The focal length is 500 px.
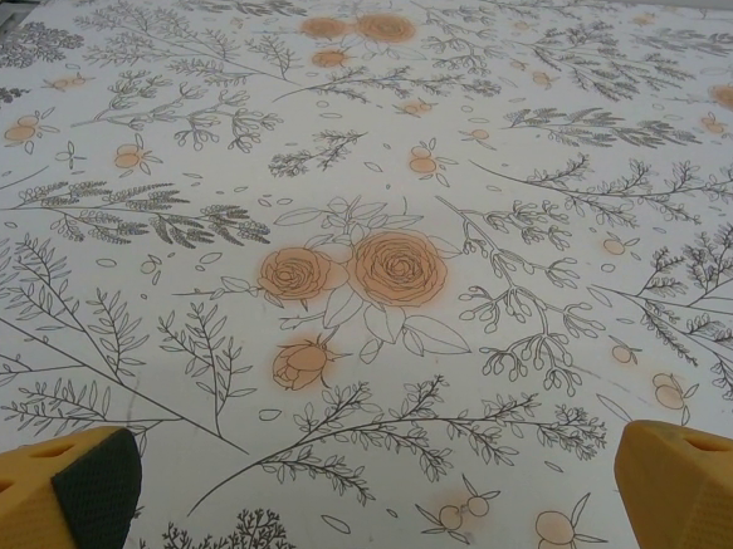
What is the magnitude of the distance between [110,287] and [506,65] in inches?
10.16

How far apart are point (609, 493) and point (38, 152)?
10.72 inches

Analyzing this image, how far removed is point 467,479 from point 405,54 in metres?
0.252

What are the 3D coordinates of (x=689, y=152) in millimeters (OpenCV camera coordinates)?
(174, -66, 264)

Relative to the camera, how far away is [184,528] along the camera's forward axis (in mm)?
139

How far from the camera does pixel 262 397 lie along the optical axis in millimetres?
164

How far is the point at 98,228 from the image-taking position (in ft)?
0.669

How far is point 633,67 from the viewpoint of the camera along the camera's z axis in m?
0.316

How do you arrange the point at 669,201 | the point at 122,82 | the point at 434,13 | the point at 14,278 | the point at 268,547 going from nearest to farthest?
the point at 268,547 < the point at 14,278 < the point at 669,201 < the point at 122,82 < the point at 434,13

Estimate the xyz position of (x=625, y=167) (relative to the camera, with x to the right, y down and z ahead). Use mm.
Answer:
(133, -55, 251)

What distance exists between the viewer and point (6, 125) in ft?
0.787

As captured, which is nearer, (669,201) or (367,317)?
(367,317)

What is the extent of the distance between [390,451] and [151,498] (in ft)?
0.235

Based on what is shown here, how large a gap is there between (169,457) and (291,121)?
6.84 inches

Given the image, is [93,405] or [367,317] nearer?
[93,405]

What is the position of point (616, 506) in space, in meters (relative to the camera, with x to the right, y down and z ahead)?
(0.077, 0.071, 0.152)

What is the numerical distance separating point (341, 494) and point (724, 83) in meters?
0.344

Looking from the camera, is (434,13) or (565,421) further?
(434,13)

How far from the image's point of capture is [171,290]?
187mm

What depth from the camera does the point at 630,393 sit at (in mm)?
174

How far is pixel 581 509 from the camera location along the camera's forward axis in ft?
0.491

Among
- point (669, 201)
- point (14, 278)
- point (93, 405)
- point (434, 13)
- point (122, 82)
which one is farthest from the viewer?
point (434, 13)

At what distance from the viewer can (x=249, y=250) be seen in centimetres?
20.2
